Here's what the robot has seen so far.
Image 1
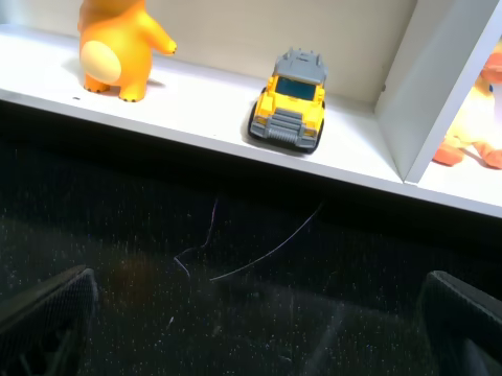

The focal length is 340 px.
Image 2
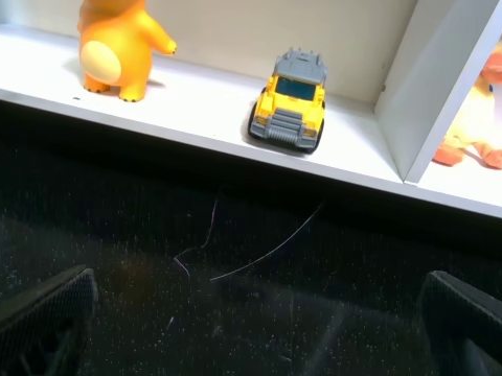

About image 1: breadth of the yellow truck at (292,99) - 54 mm.
